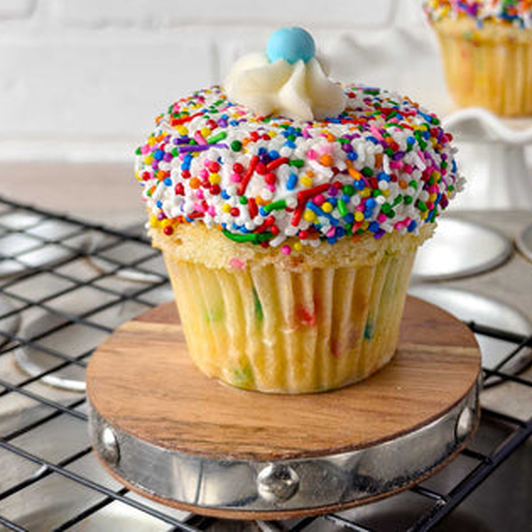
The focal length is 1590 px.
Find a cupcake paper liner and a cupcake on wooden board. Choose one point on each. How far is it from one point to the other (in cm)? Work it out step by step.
Cupcake paper liner: at (291, 321), depth ≈ 42.4 cm
Cupcake on wooden board: at (293, 218), depth ≈ 39.7 cm
Difference across the image ≈ 2.8 cm
Depth difference = 42.4 − 39.7 = 2.7 cm
Distance = √(difference across the image² + depth difference²) = √(2.8² + 2.7²) = 3.9 cm
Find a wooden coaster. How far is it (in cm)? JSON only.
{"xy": [276, 426], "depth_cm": 41.4}
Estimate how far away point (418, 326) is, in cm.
46.7
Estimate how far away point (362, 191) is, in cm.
39.9
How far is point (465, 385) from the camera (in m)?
0.433
